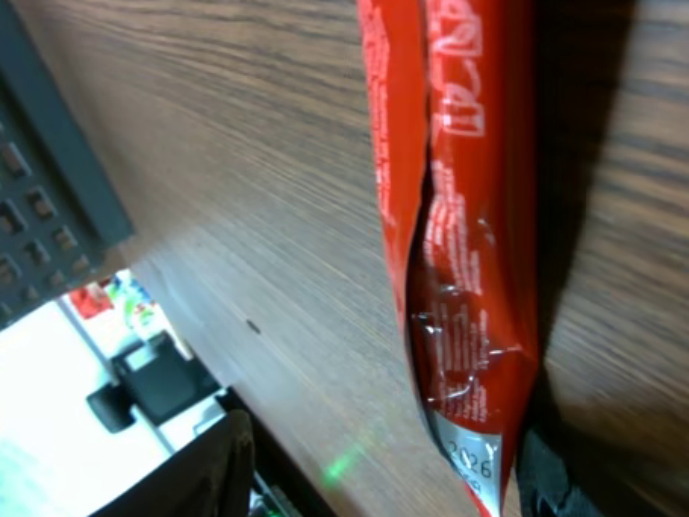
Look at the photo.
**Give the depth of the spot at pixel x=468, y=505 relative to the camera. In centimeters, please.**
The camera is 14.1 cm from the spot at pixel x=468, y=505.

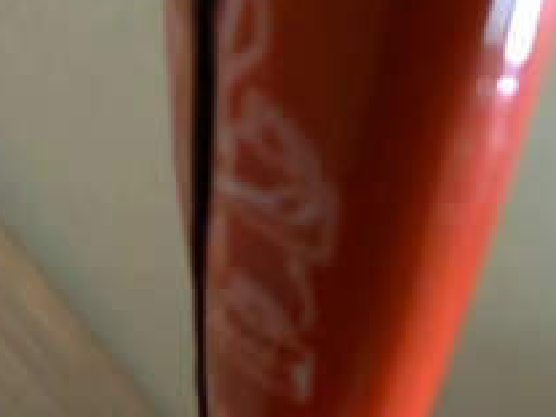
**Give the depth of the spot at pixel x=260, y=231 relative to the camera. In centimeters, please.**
The camera is 5.7 cm from the spot at pixel x=260, y=231.

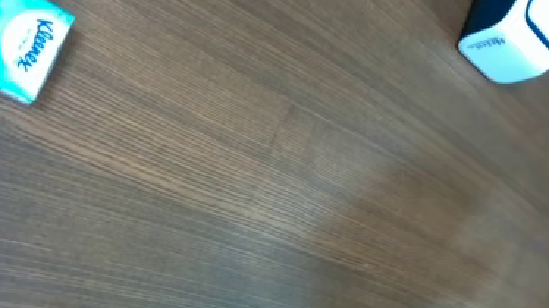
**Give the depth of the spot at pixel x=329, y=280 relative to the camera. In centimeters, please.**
The camera is 39.9 cm from the spot at pixel x=329, y=280.

